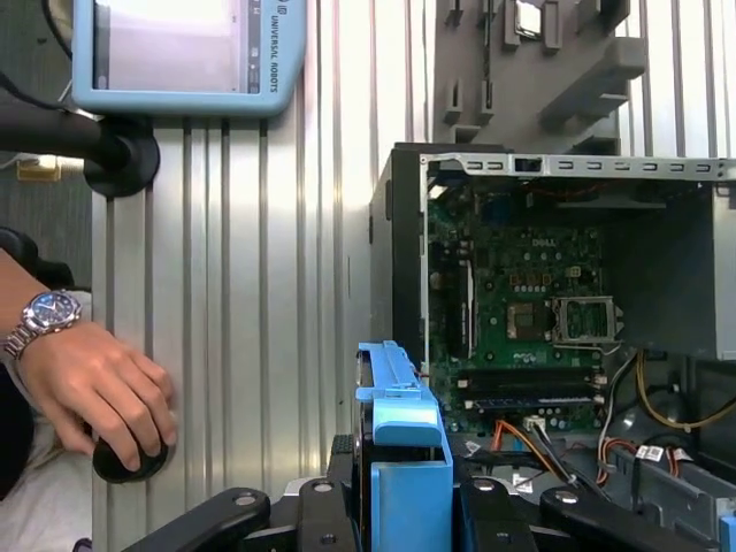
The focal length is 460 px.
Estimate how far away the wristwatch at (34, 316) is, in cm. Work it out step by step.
Physical size ≈ 3.4 cm
Opposite edges: (27, 305), (46, 334)
Size in pixels = √((46 − 27)² + (334 − 305)²) = 35 px
Distance from the camera = focal length × physical size / size in pixels = 460 × 3.4 / 35 = 44.7 cm
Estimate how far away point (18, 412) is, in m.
0.633
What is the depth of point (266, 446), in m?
0.481
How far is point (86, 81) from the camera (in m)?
0.445
